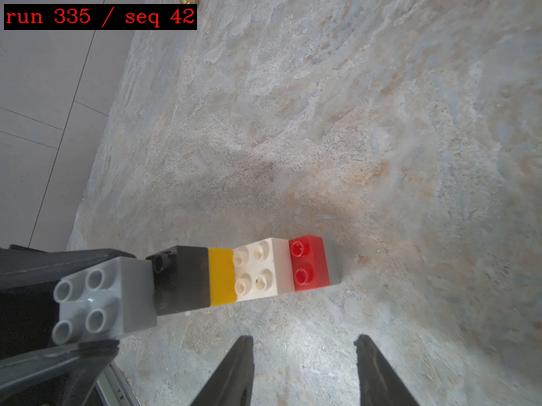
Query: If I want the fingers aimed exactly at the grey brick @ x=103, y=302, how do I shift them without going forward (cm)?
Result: Left: 9.6 centimetres / up: 0.4 centimetres
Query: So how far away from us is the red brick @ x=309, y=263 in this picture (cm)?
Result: 14.6 centimetres
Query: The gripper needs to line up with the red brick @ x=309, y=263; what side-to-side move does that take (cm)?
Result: Right: 0.4 centimetres
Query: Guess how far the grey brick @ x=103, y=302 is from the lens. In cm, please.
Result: 10.9 centimetres
